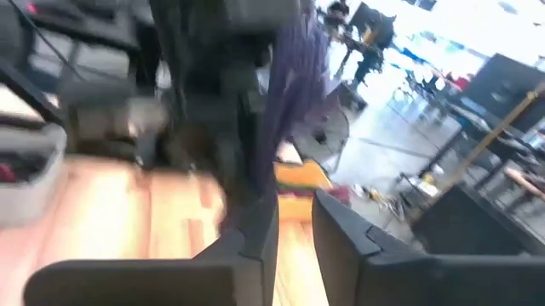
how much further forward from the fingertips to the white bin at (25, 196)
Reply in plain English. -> Along the tool axis, the white bin at (25, 196) sits beyond the tool tip by 207 millimetres.
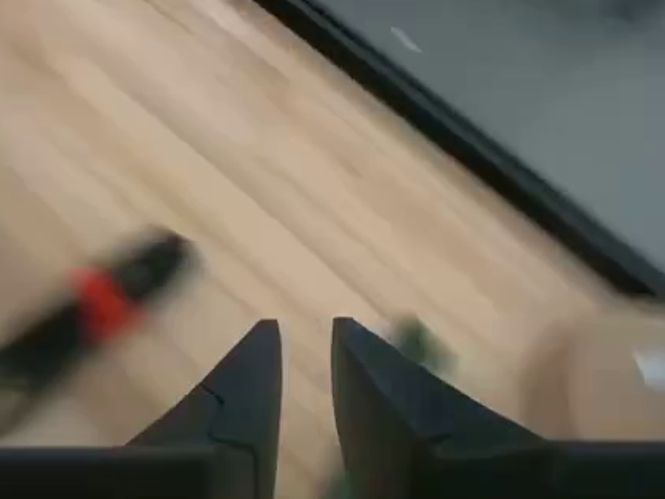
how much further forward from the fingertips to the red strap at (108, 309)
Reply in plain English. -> Along the tool axis, the red strap at (108, 309) sits beyond the tool tip by 110 millimetres.
